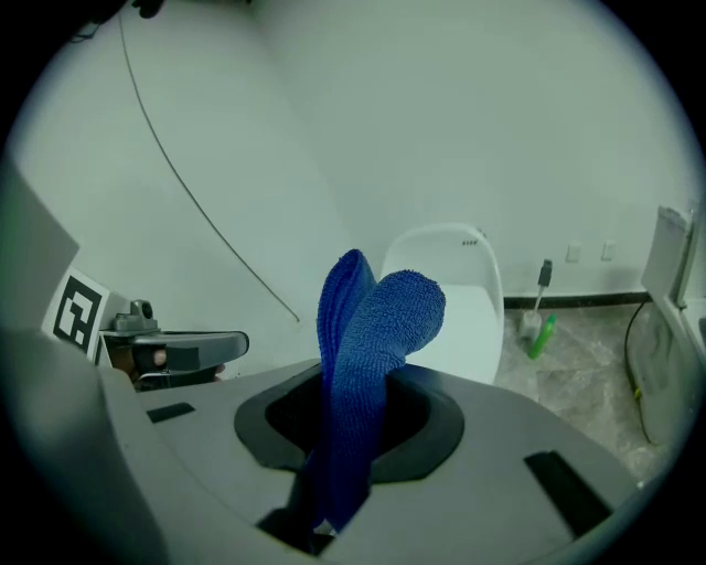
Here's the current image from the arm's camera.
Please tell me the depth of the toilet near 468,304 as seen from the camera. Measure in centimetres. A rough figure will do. Roughly 44 centimetres from the viewpoint.
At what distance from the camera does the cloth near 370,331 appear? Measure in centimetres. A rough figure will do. Looks like 8 centimetres.
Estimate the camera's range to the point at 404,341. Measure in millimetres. About 83 millimetres from the camera.
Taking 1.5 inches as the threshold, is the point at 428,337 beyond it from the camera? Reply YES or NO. YES
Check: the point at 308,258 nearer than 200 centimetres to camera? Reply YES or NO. YES
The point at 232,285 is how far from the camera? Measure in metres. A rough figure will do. Looks like 0.52 metres.
